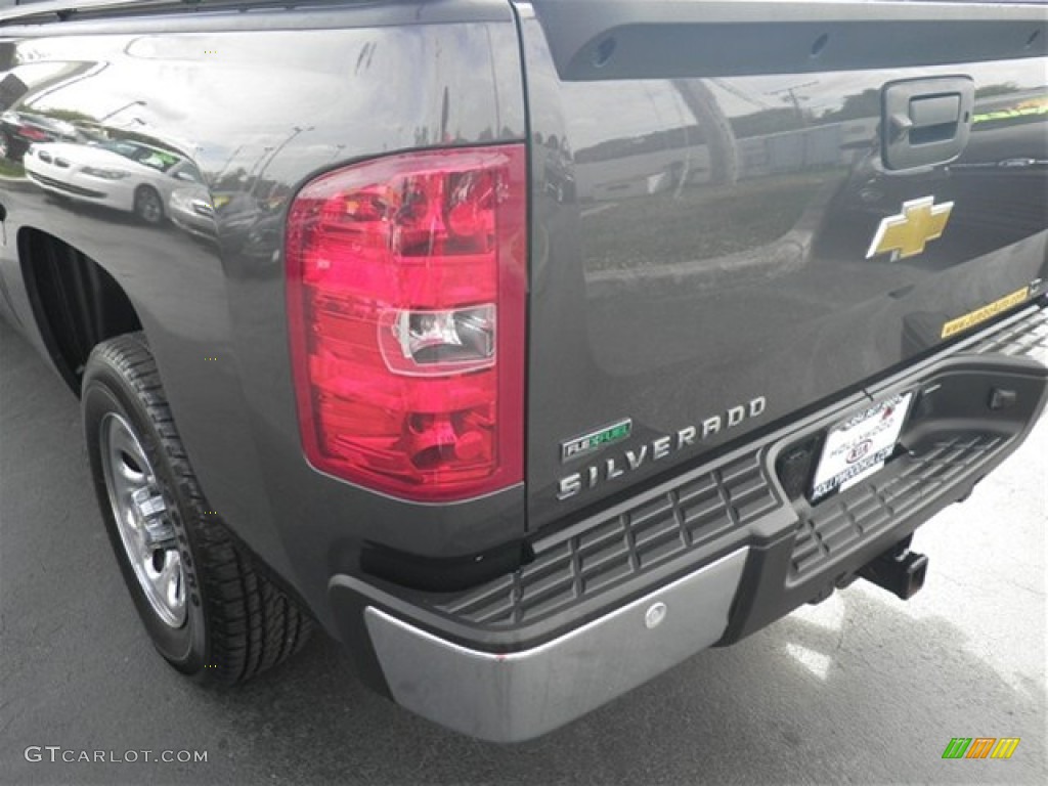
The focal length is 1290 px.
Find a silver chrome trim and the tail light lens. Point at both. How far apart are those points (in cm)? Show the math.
Silver chrome trim: at (554, 663), depth ≈ 186.1 cm
Tail light lens: at (411, 321), depth ≈ 174.0 cm
Difference in the image plane ≈ 52.2 cm
Depth difference = 186.1 − 174.0 = 12.1 cm
Total distance = √(difference in the image plane² + depth difference²) = √(52.2² + 12.1²) = 53.6 cm
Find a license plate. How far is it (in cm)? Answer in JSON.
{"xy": [860, 445], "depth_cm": 238.7}
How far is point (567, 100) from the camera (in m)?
1.734
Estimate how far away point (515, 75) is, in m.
1.690
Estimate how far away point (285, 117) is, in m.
1.777
